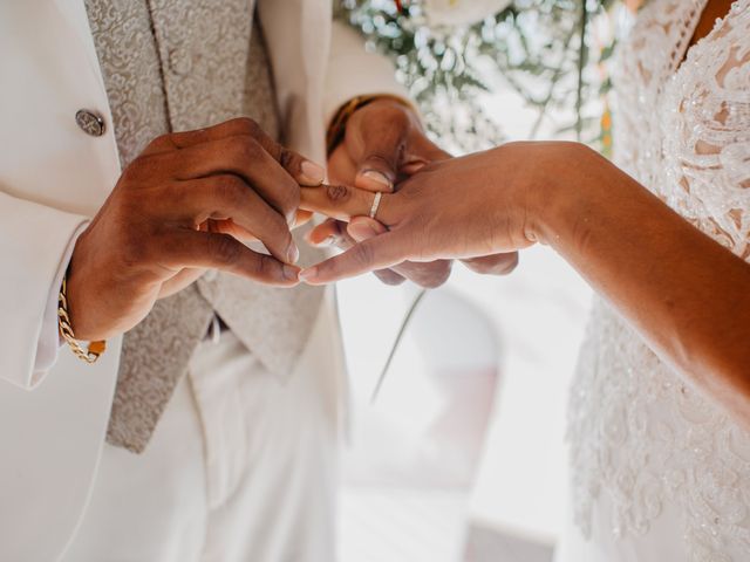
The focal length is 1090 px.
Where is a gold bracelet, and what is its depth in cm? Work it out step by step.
Pixel: (68, 329)
Opposite edges: (62, 278), (91, 362)
Size in the image = √((91 − 62)² + (362 − 278)²) = 89 px
Actual size ≈ 5.1 cm
Depth = focal length × actual size / size in the image = 1090 × 5.1 / 89 = 62.5 cm
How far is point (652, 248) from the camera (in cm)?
55.5
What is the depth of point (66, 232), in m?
0.599
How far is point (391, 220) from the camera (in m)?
0.653
